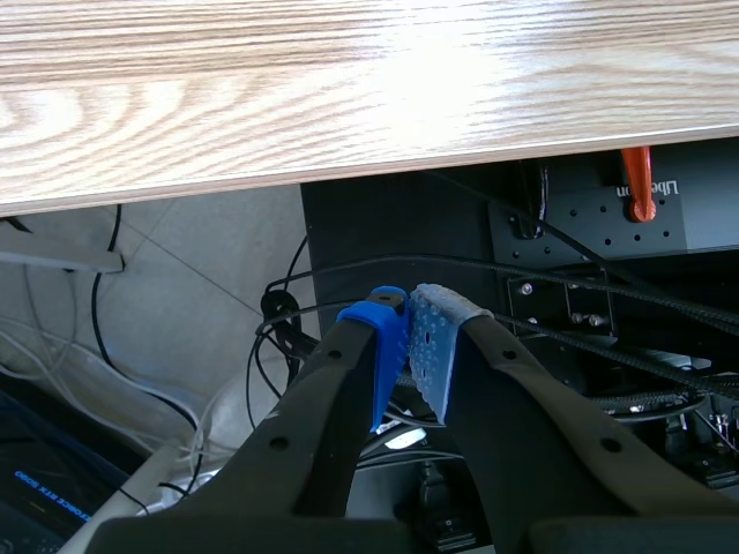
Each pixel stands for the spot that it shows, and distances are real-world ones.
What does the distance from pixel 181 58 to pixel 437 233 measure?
28.0cm

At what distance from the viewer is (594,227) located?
1.336ft

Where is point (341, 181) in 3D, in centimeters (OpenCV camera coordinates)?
(-2.7, -9.0, 39.2)

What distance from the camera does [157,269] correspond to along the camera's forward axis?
0.87 meters

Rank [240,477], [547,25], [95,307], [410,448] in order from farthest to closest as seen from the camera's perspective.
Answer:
[95,307]
[410,448]
[547,25]
[240,477]

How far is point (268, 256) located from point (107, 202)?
2.458 ft

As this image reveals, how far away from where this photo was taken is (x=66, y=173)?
0.475 feet

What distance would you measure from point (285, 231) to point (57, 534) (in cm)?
59.7

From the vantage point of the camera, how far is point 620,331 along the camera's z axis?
338 mm

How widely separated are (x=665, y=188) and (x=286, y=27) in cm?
39.6

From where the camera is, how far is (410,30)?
0.531 feet

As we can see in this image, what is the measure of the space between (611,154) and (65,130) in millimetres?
422

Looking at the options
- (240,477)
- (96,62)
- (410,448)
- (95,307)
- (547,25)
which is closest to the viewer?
(240,477)

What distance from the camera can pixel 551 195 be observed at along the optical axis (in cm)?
40.5

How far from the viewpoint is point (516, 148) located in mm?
168

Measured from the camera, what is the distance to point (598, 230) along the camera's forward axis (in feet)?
1.34

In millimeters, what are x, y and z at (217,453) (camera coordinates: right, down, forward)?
(-301, 324, 877)

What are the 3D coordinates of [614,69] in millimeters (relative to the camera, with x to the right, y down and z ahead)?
(94, -84, 173)

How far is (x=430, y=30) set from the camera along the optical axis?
0.535 ft

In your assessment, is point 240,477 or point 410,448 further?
point 410,448

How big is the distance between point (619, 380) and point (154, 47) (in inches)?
14.61

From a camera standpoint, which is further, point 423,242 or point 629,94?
point 423,242
